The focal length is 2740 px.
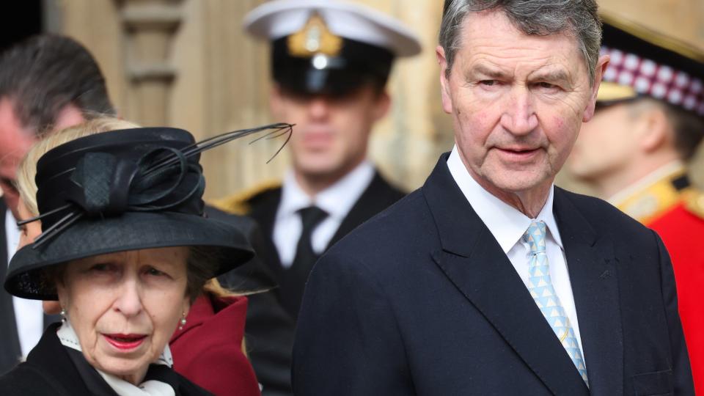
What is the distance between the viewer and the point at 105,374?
516 centimetres

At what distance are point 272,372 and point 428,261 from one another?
289cm

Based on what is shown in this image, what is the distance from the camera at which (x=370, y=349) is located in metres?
4.96

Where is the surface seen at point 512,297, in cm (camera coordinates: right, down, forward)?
(30, 19, 511)

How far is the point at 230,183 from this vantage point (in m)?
13.4

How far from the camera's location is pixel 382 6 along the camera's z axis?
12.2 meters

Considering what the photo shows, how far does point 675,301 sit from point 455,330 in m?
0.78

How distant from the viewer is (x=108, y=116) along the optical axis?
21.1 feet

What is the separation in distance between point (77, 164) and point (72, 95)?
2.32m

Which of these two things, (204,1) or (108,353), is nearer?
(108,353)

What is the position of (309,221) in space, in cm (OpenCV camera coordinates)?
(-16, 8, 1005)

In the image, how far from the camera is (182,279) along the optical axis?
5.39 metres

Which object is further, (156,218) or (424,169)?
(424,169)

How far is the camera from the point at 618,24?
8719mm

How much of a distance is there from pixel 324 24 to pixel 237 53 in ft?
9.04

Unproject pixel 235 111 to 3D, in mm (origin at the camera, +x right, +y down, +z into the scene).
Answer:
(-574, -427, 13477)

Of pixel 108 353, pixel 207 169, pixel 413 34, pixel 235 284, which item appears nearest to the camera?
pixel 108 353

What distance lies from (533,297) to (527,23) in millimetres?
527

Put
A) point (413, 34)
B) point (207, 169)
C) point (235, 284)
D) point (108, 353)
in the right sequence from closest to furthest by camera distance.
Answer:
point (108, 353)
point (235, 284)
point (413, 34)
point (207, 169)

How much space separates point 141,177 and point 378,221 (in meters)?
0.46

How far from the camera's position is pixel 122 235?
16.5ft

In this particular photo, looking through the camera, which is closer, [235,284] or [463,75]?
[463,75]

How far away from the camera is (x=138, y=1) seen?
13383 millimetres
